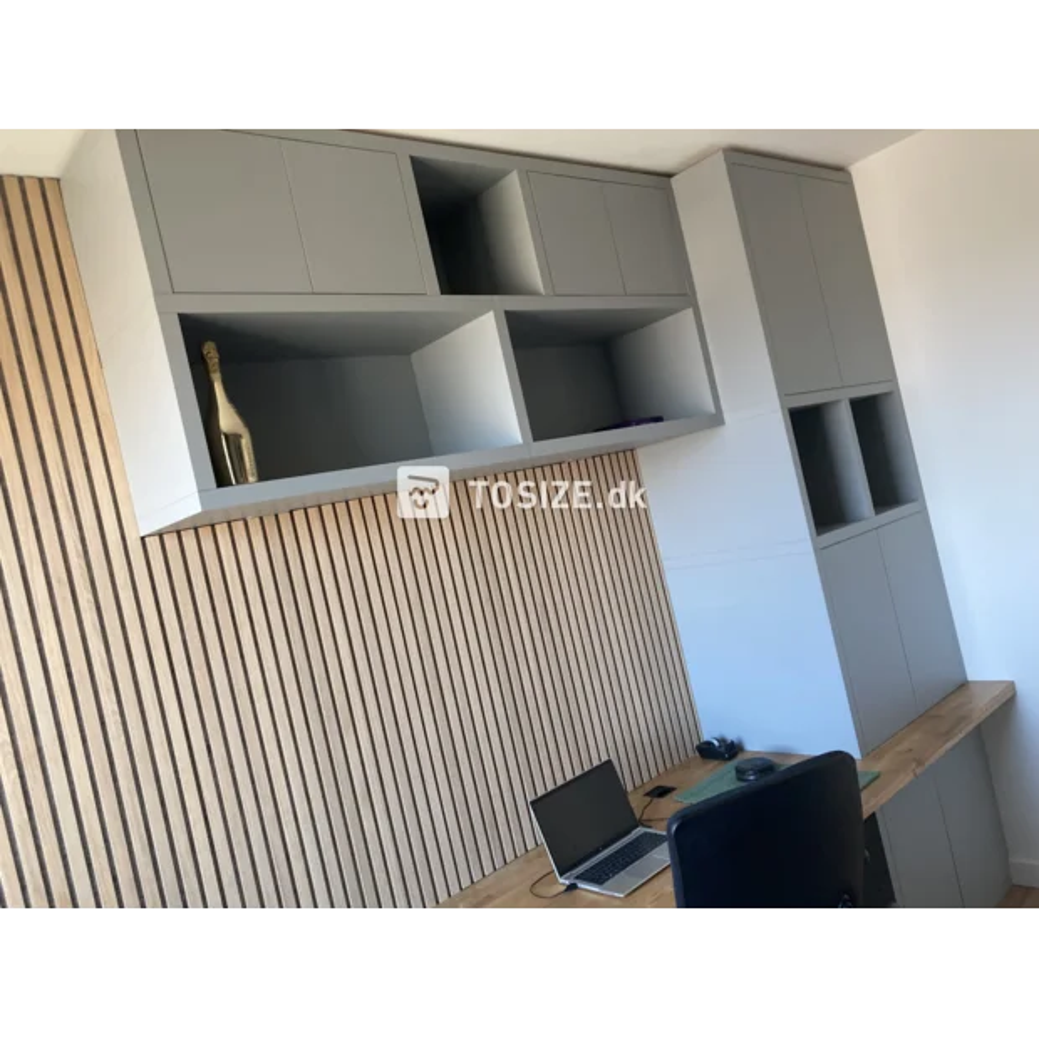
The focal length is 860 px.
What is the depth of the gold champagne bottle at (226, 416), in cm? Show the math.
Endpoints: (209, 340), (239, 485)
Real size ≈ 34.2 cm
Size in the image = sqrt((239 - 209)^2 + (485 - 340)^2) = 148 px
Distance = focal length * real size / size in the image = 860 * 34.2 / 148 = 198.7 cm
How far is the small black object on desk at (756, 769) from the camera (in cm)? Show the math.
Endpoints: (735, 777), (778, 765)
Real size ≈ 14.8 cm
Size in the image = sqrt((778 - 735)^2 + (777 - 765)^2) = 45 px
Distance = focal length * real size / size in the image = 860 * 14.8 / 45 = 282.8 cm
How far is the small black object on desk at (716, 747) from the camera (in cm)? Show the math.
Endpoints: (695, 746), (743, 750)
Real size ≈ 17.4 cm
Size in the image = sqrt((743 - 695)^2 + (750 - 746)^2) = 48 px
Distance = focal length * real size / size in the image = 860 * 17.4 / 48 = 311.7 cm
